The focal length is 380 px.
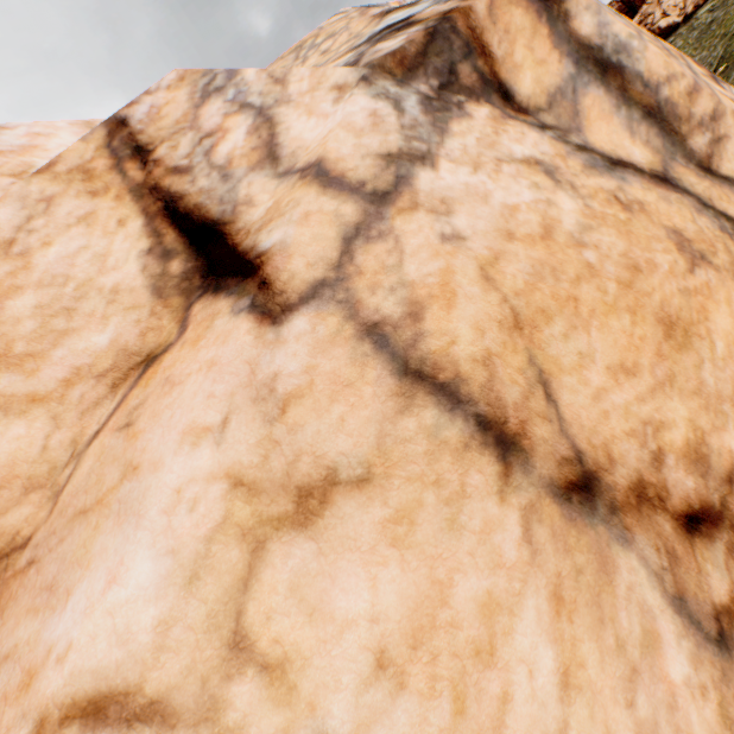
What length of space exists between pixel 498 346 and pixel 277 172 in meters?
2.50

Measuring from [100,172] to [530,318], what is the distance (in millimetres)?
4025

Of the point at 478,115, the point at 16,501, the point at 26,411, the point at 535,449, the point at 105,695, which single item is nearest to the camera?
the point at 105,695

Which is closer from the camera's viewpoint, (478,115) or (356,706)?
(356,706)

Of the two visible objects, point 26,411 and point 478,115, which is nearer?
point 26,411

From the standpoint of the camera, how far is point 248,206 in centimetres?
333

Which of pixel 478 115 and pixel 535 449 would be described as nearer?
pixel 535 449

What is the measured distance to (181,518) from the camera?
187 centimetres

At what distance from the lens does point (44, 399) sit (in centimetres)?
279

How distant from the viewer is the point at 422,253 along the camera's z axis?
9.06 ft

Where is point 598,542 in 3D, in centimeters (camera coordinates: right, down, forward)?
(136, 103, 224)

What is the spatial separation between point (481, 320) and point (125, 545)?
240cm

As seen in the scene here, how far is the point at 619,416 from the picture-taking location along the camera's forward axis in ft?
9.06

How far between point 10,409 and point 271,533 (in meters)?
2.34

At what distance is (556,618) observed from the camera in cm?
195

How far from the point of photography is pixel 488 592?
1874 millimetres

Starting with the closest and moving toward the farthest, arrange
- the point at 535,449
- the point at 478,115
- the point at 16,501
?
the point at 535,449 → the point at 16,501 → the point at 478,115

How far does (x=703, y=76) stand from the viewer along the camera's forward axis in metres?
5.44

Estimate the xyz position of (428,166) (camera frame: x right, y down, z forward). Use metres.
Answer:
(0.52, -1.71, 3.26)

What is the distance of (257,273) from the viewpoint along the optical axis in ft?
8.69

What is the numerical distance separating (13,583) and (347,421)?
6.99 feet

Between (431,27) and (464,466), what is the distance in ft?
15.1

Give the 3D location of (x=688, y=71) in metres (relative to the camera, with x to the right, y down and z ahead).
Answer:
(4.21, -3.87, 5.01)
